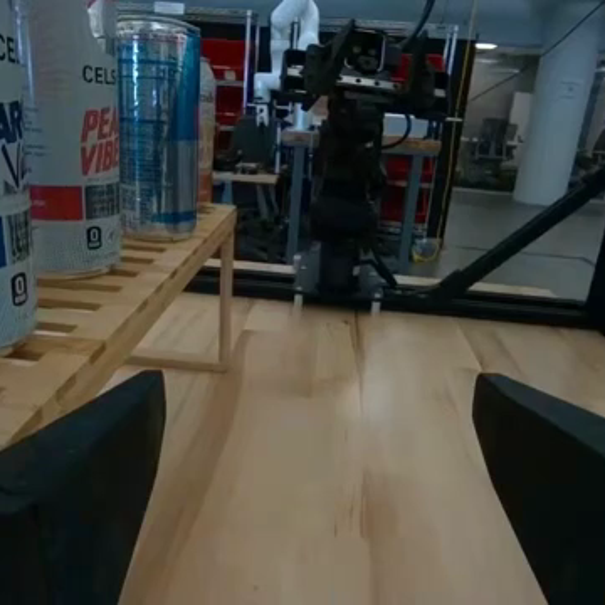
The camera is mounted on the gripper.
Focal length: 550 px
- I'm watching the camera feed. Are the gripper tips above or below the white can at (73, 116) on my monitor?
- below
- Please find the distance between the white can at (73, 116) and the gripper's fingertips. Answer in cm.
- 20.7 centimeters
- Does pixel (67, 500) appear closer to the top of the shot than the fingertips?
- no
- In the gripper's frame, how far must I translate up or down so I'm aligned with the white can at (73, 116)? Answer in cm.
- up 5.3 centimeters
